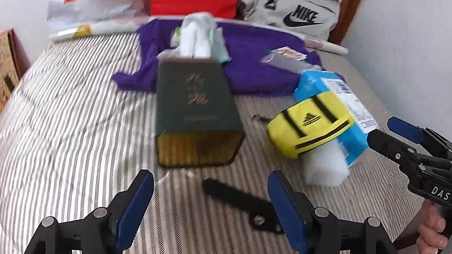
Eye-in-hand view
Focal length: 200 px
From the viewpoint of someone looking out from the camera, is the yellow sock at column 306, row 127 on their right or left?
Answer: Right.
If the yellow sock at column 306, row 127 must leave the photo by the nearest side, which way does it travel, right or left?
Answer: Right.
